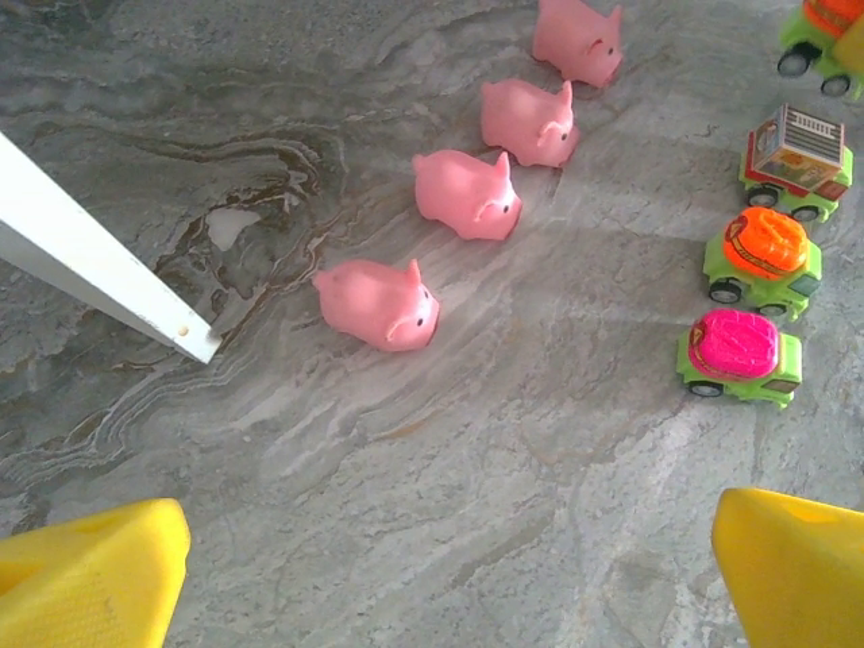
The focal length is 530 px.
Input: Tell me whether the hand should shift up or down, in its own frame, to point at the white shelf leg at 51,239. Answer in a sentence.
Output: In gripper coordinates, pointing straight at the white shelf leg at 51,239 requires the gripper to move up.
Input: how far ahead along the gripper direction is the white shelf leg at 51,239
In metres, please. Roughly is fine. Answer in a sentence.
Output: The axial distance from the jaws to the white shelf leg at 51,239 is 0.03 metres.
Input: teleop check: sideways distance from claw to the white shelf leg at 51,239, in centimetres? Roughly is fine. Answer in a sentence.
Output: Measured sideways from the fingers, the position of the white shelf leg at 51,239 is 8 centimetres to the left.
